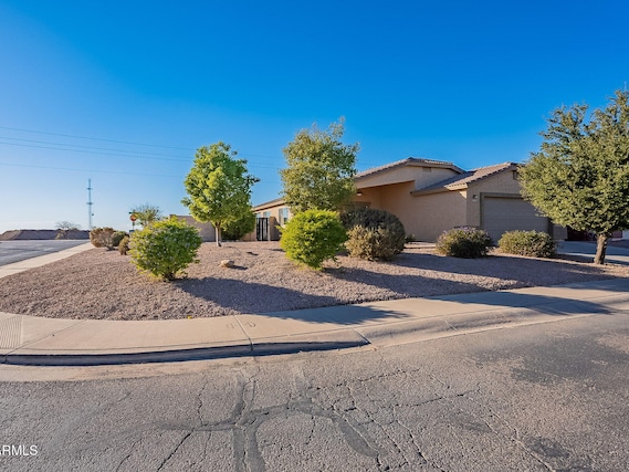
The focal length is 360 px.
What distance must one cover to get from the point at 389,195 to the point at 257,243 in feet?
32.9

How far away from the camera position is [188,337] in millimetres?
5095

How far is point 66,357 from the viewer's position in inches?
175

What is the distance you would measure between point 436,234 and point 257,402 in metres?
18.7

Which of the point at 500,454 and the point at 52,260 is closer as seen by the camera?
the point at 500,454

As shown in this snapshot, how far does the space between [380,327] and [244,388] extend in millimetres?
2630

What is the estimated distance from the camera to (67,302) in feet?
22.6

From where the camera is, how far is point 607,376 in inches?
162

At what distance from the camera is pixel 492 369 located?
4306 mm

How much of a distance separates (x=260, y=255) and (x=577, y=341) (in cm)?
914

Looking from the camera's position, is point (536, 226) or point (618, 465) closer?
point (618, 465)

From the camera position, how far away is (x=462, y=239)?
1255 centimetres

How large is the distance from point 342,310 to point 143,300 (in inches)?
152

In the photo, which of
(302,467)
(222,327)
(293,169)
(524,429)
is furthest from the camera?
(293,169)

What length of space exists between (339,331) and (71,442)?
353 centimetres

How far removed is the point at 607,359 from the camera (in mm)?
4612

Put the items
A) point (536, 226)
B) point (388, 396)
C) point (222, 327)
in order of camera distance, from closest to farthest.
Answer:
1. point (388, 396)
2. point (222, 327)
3. point (536, 226)

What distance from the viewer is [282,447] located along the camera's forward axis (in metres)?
2.77

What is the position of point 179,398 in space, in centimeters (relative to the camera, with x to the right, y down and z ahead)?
(-133, 160, 355)

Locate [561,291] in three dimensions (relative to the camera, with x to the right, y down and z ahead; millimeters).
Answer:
(6017, 1349, 8876)

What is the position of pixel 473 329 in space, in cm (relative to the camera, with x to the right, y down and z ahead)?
(262, 155, 598)

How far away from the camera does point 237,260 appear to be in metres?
11.3

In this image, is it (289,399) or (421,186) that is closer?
(289,399)
